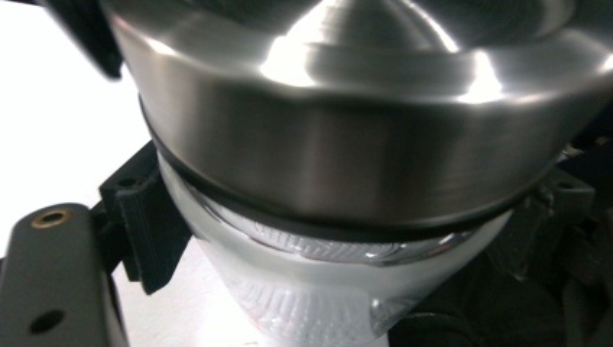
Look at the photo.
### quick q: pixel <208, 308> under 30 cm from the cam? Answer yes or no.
Yes

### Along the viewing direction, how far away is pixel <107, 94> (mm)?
357 mm

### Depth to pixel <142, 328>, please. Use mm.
207 mm

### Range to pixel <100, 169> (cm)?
28.6 cm

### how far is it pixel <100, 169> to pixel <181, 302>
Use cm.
15.3 cm

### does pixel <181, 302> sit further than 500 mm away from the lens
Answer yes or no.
No

